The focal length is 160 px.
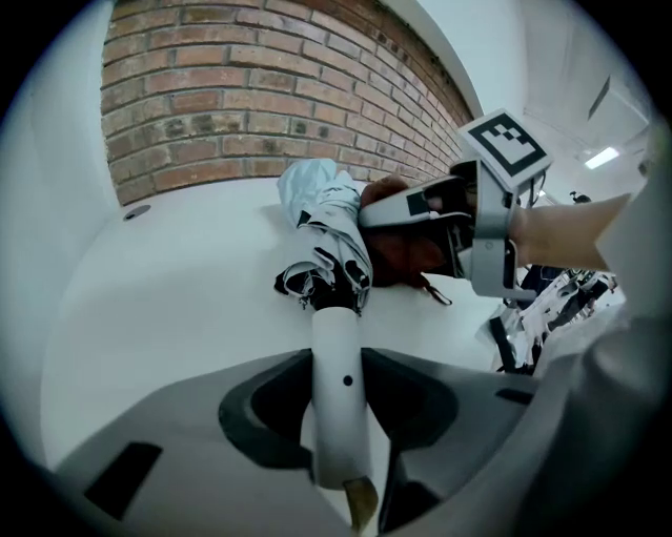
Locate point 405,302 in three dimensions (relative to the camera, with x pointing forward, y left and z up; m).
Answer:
(0.174, -0.080, -0.039)

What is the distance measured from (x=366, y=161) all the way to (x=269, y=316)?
68.3 cm

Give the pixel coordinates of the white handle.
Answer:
(340, 378)

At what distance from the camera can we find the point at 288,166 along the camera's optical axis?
432 mm

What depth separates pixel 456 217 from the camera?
4.80 inches

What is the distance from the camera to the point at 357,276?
0.116 metres

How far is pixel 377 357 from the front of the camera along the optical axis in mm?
81

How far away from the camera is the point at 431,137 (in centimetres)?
67.0

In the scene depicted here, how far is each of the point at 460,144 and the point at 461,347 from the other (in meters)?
1.519

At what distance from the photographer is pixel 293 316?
0.136 m

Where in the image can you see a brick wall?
(263, 93)

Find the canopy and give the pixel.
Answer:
(326, 214)

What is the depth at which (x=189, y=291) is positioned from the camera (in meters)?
0.125

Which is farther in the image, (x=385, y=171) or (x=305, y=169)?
(x=385, y=171)

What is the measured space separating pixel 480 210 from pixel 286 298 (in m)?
0.179

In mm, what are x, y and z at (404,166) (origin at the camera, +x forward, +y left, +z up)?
(718, -356, 535)

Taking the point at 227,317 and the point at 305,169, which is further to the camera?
the point at 305,169

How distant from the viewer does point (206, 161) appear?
291 millimetres
